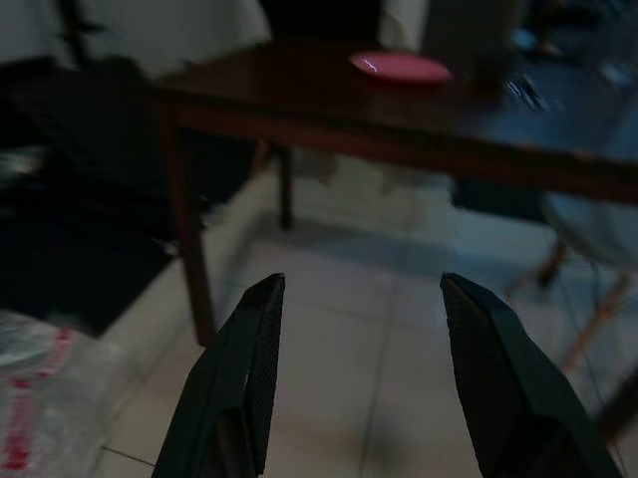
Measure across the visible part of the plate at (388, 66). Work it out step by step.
Actual span ≈ 21.3 cm
Edges: (351, 62), (450, 73)
Span in pixels = sqrt((450 - 351)^2 + (73 - 62)^2) = 100 px
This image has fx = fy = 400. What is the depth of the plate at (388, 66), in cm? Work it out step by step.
Depth = focal length * actual span / span in pixels = 400 * 21.3 / 100 = 85.2 cm
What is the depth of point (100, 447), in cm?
78.4
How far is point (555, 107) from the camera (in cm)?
73.0
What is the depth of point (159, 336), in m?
1.017
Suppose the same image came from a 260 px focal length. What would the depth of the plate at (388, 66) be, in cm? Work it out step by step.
Depth = focal length * actual span / span in pixels = 260 * 21.3 / 100 = 55.4 cm
